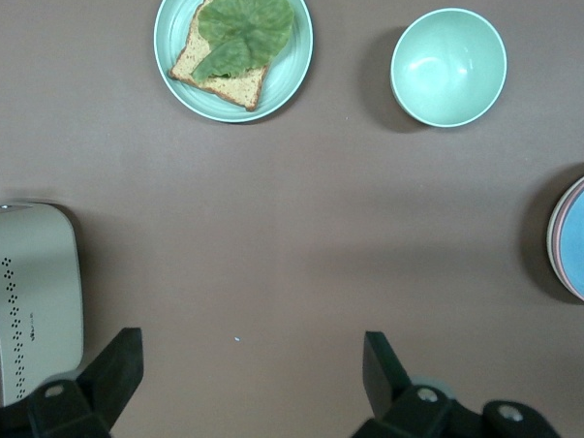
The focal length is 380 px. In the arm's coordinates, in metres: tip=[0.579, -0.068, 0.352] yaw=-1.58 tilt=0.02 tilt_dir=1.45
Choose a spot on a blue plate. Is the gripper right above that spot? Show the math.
Blue plate: pixel (288, 70)
Spot straight below the gripper: (274, 232)
Gap right in the picture ≈ 0.023 m
Gap up in the picture ≈ 0.212 m
Picture right, in the arm's axes = (cos(yaw), sin(yaw)) = (cos(-1.58), sin(-1.58)) = (-0.009, -1.000)
Picture up, in the arm's axes = (-sin(yaw), cos(yaw)) = (1.000, -0.009)
Move = gap right × picture right + gap up × picture up = 0.023 × (-0.009, -1.000) + 0.212 × (1.000, -0.009) = (0.212, -0.025) m
Goal = tip + move = (0.579, -0.068) + (0.212, -0.025) = (0.791, -0.093) m
Distance to move = √(0.212² + (-0.025)²) = 0.213 m
Lined up (within 0.02 m)? 0.213 ≥ 0.02, so no
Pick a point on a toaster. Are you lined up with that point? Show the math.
Toaster: pixel (23, 295)
Spot straight below the gripper: (274, 232)
Gap right in the picture ≈ -0.266 m
Gap up in the picture ≈ -0.042 m
Picture right, in the arm's axes = (cos(yaw), sin(yaw)) = (cos(-1.58), sin(-1.58)) = (-0.009, -1.000)
Picture up, in the arm's axes = (-sin(yaw), cos(yaw)) = (1.000, -0.009)
Move = gap right × picture right + gap up × picture up = -0.266 × (-0.009, -1.000) + (-0.042) × (1.000, -0.009) = (-0.040, 0.266) m
Goal = tip + move = (0.579, -0.068) + (-0.040, 0.266) = (0.539, 0.198) m
Distance to move = √((-0.040)² + 0.266²) = 0.269 m
Lined up (within 0.02 m)? 0.269 ≥ 0.02, so no
